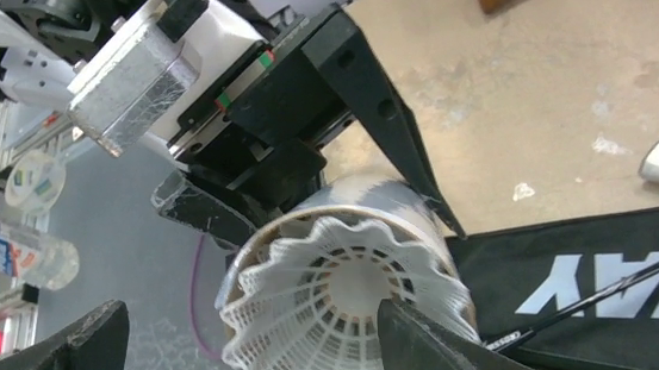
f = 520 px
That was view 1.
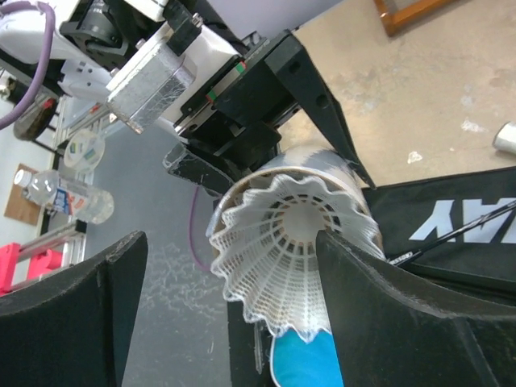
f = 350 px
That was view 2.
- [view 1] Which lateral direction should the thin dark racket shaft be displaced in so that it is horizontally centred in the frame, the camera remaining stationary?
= left
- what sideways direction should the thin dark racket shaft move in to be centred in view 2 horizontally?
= left
